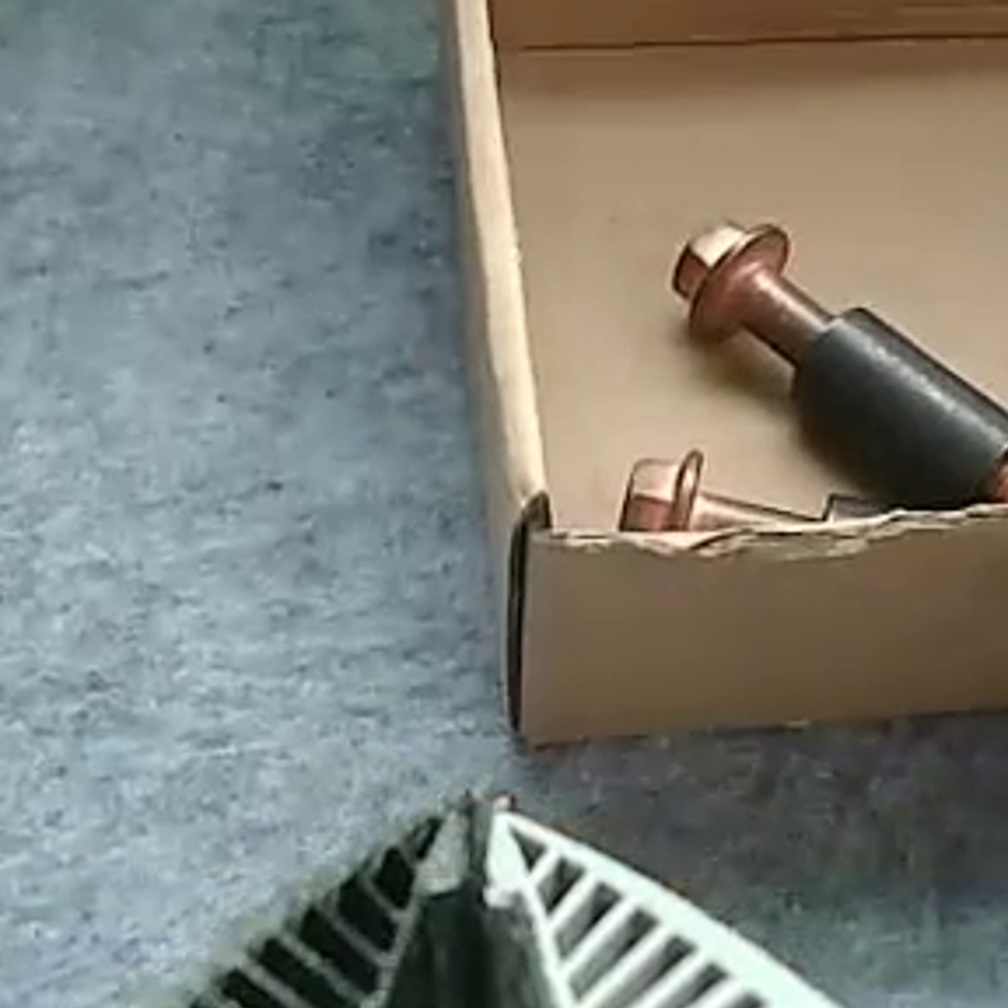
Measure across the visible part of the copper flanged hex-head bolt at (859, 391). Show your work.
Actual span ≈ 2.1 cm
Edge pixels: (821, 441), (903, 336)
Span in pixels = √((903 − 821)² + (441 − 336)²) = 133 px
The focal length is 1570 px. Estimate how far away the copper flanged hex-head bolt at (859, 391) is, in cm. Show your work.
Depth = focal length × actual span ÷ span in pixels = 1570 × 2.1 ÷ 133 = 24.8 cm
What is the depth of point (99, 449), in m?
0.244
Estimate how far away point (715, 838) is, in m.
0.209
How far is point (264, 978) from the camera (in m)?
0.105
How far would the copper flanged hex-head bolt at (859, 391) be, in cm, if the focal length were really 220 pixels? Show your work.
Depth = focal length × actual span ÷ span in pixels = 220 × 2.1 ÷ 133 = 3.5 cm
